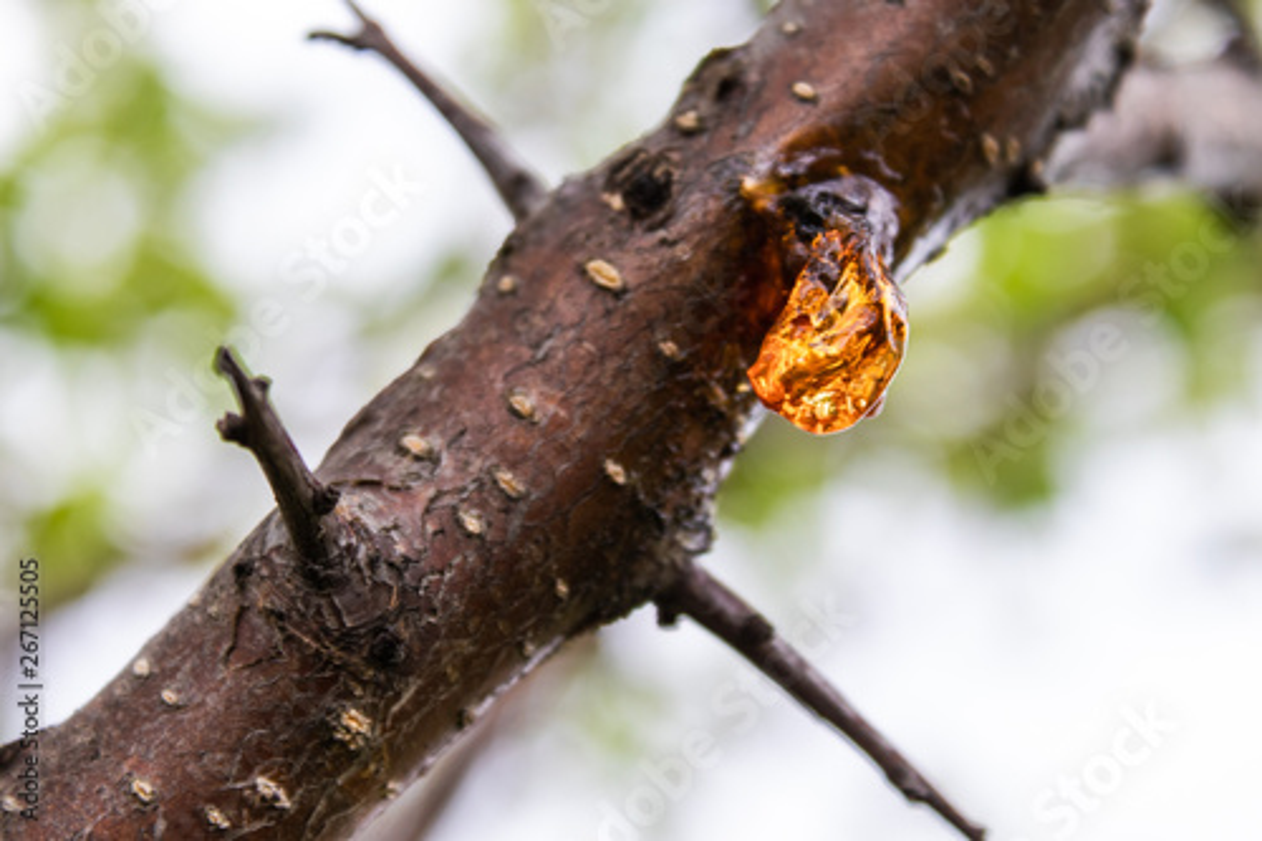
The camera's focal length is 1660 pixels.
Now determine: the point at (559, 420) or the branch fork near (276, 460), which is farther from the camera?
point at (559, 420)

For this image, is the tree resin near (834, 337) less than 29 centimeters away from the camera?
yes

Depth reading at the point at (283, 602), in cm? Leave out the unit.
17.7

At what distance from the camera does the point at (405, 465) appear, in cm? Leave out the unit.
18.9

How far away from the viewer does the point at (697, 228) sit, in cm? Leave out the unit.
20.0

